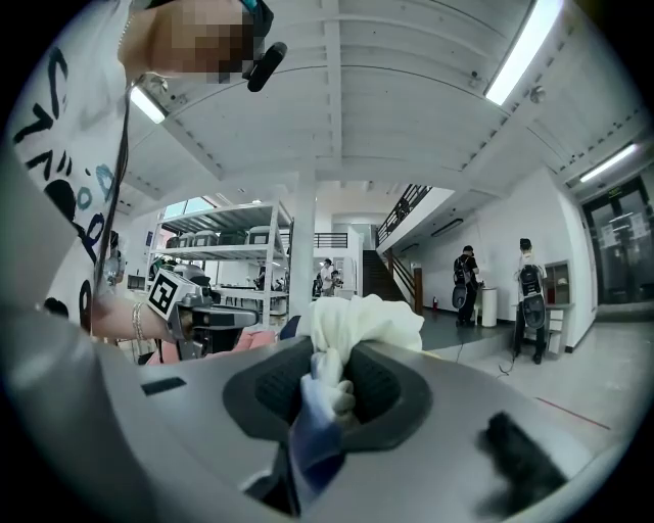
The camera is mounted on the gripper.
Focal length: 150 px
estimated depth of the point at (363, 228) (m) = 8.039
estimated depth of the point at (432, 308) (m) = 4.629
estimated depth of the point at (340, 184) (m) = 7.751
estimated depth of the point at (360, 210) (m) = 7.864
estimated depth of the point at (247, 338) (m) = 0.699
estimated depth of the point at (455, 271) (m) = 2.594
